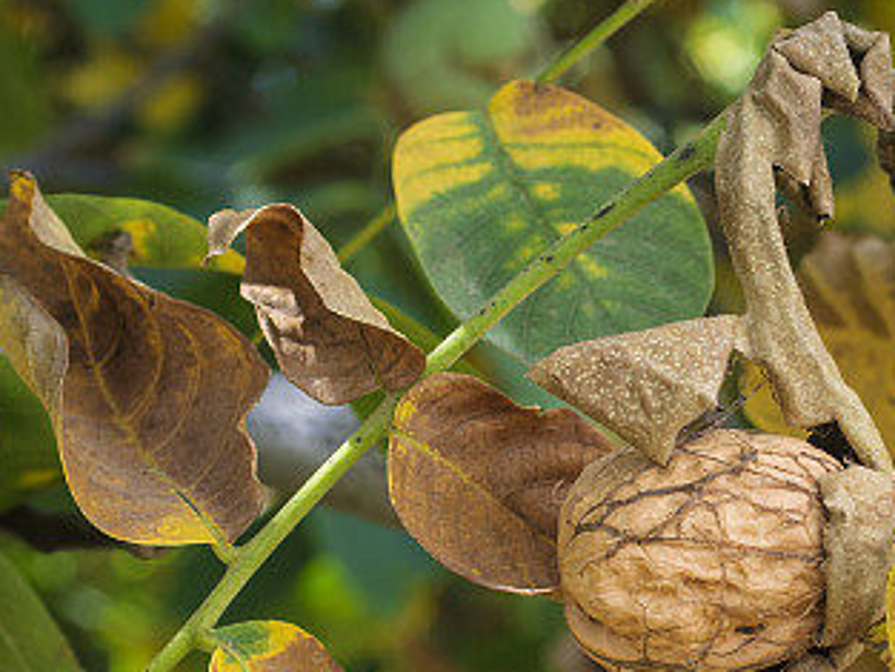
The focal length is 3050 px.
Operator: Estimate depth: the walnut shell seen at (699, 559). Give it in cm. Leave out the unit.
Robot: 37.4
Operator: the depth at the spot at (870, 576)? Give it in cm. Leave out the unit.
Robot: 38.0
Operator: If I'm looking through this camera, how far away is the spot at (884, 356)? Give it in cm. Leave out the unit.
Robot: 48.7
Operator: please estimate depth for the spot at (776, 101)
Give it in cm. Leave out the unit.
Robot: 38.7
Operator: What depth does the camera see the spot at (676, 430) at? Give it in cm. Leave out the unit.
Robot: 37.7
